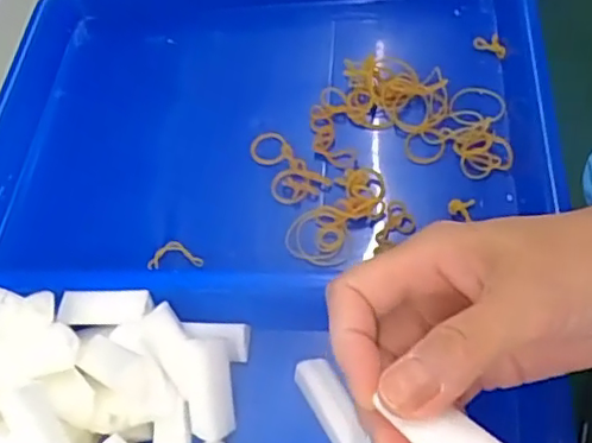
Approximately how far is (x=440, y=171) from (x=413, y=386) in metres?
0.18

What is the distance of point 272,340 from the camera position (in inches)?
13.57

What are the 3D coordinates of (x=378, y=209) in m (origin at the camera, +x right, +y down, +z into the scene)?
(0.044, -0.006, 0.368)

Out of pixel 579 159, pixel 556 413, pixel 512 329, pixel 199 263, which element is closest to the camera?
pixel 512 329

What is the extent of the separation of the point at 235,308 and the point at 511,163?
168 mm

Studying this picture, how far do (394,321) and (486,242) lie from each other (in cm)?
4.8

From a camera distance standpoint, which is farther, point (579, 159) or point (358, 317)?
point (579, 159)

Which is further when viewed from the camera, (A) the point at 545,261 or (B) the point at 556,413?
(B) the point at 556,413

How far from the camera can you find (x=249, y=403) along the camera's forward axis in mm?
330

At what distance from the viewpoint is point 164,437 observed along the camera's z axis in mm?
316

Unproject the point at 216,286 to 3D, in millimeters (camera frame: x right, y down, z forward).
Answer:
(-38, 32, 331)

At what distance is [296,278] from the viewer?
1.084 feet

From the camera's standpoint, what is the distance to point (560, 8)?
0.46 m

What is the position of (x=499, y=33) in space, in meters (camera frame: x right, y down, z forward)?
(0.128, -0.118, 0.426)

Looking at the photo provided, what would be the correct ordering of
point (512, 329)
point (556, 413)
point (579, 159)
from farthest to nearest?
point (579, 159) → point (556, 413) → point (512, 329)

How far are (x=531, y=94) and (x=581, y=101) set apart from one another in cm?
10.2

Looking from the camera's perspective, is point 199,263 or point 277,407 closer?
point 277,407

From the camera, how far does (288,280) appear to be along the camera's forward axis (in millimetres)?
329

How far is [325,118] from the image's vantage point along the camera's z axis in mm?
407

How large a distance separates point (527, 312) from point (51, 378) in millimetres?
205

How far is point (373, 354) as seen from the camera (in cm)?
24.4

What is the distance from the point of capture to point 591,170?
29.1cm

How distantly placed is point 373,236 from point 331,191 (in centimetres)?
3.9
